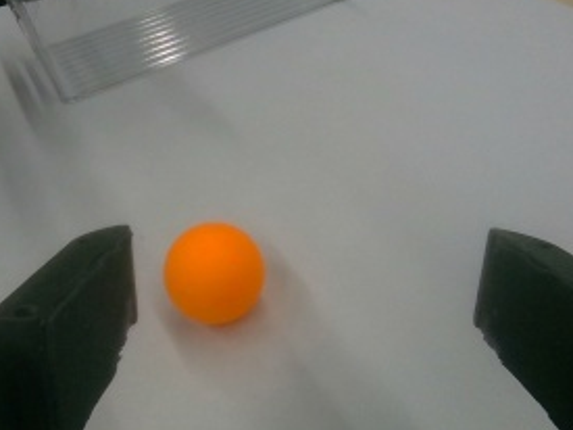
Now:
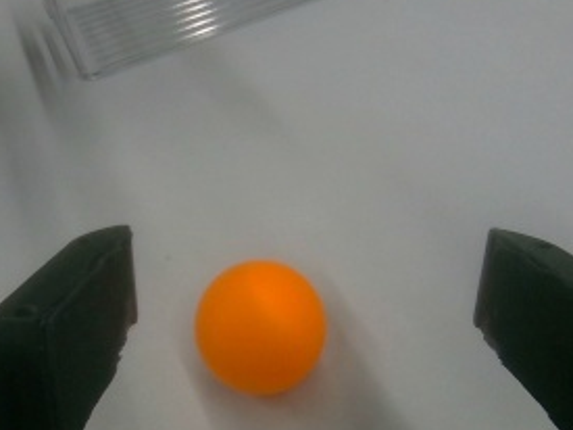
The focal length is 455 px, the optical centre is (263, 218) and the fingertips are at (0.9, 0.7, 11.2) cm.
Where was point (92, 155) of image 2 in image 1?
[76, 164]
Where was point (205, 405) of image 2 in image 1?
[178, 348]
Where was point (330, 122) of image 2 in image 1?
[276, 127]
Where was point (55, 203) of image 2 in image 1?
[46, 205]
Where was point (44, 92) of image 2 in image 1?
[30, 115]
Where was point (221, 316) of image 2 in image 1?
[185, 268]
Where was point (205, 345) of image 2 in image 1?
[173, 290]
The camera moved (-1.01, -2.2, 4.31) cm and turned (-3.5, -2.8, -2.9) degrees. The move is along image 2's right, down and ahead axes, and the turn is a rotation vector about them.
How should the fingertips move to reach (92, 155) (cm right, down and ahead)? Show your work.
In image 1: (76, 164)
Lens distortion: small
Corrected for the turn = (76, 164) rotated by (3.5, 2.8, 2.9) degrees = (103, 128)
Shift in y = 128 - 155 = -27 px
Pixels from centre = 128 - 218 = -90 px
Depth = (focal length * move down - pixels from centre * move ahead) / shift = (455 * (-2.2) - (-90) * 4.31) / (-27) = (-1001 - (-387.9)) / (-27) = -613.1 / (-27) = 22.7 cm
Right of the camera = (x - centre x) * depth / focal length = (92 - 263) * 22.7 / 455 = -8.5 cm
Down from the camera = (y - centre y) * depth / focal length = (155 - 218) * 22.7 / 455 = -3.1 cm
From the fingertips = (right, down, depth) - fingertips = (-8.5, -3.1, 22.7) - (0.9, 0.7, 11.2) = (-9.4, -3.8, 11.5) cm
If I closed now, would that point be between the fingertips? no
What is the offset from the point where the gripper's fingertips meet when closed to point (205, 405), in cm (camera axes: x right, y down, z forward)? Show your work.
In image 1: (178, 348)
Lens distortion: small
Corrected for the turn = (178, 348) rotated by (3.5, 2.8, 2.9) degrees = (196, 314)
Shift in y = 314 - 405 = -91 px
Pixels from centre = 314 - 218 = 96 px
Depth = (focal length * move down - pixels from centre * move ahead) / shift = (455 * (-2.2) - 96 * 4.31) / (-91) = (-1001 - 413.76) / (-91) = -1414.76 / (-91) = 15.5 cm
Right of the camera = (x - centre x) * depth / focal length = (205 - 263) * 15.5 / 455 = -2.0 cm
Down from the camera = (y - centre y) * depth / focal length = (405 - 218) * 15.5 / 455 = 6.4 cm
From the fingertips = (right, down, depth) - fingertips = (-2.0, 6.4, 15.5) - (0.9, 0.7, 11.2) = (-2.9, 5.7, 4.3) cm
If I closed now, would that point be between the fingertips? no
